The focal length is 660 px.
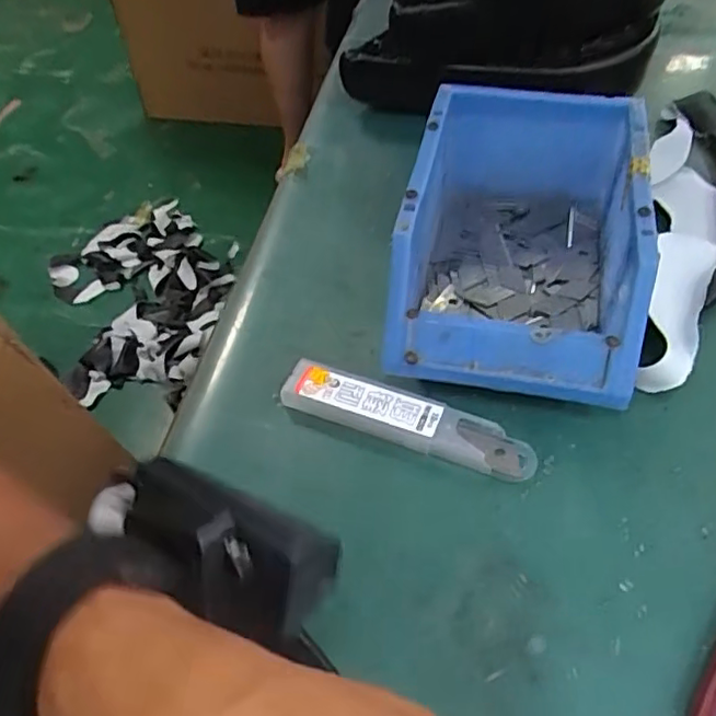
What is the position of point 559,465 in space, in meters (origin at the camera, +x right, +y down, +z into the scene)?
(0.096, 0.051, 0.313)

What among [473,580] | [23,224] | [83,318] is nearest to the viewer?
[473,580]

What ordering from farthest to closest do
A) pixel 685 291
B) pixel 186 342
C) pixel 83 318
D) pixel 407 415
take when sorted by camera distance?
pixel 83 318
pixel 186 342
pixel 685 291
pixel 407 415

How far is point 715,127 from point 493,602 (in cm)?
39.9

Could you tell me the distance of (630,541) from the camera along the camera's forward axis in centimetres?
28.7

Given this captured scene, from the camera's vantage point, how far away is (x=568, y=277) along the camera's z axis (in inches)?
15.06

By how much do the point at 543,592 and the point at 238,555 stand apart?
147 millimetres

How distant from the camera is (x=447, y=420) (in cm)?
32.3

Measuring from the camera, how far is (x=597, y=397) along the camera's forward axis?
307 millimetres

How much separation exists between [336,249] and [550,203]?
0.460ft

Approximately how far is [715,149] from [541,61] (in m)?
0.140

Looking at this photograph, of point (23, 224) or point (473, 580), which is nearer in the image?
point (473, 580)

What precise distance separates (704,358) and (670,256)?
69 millimetres

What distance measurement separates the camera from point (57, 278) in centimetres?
146.3

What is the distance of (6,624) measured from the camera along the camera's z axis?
0.169 metres

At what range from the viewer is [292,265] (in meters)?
0.409

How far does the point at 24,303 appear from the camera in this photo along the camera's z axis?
146.2 cm

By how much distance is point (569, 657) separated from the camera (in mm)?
260

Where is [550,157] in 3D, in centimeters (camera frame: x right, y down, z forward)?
(12.0, -12.5, 41.2)

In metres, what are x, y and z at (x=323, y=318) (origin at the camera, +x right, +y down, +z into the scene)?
(-0.020, -0.023, 0.386)

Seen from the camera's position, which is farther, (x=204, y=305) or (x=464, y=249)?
(x=204, y=305)

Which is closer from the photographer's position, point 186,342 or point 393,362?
point 393,362

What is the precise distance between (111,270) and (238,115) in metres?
0.475
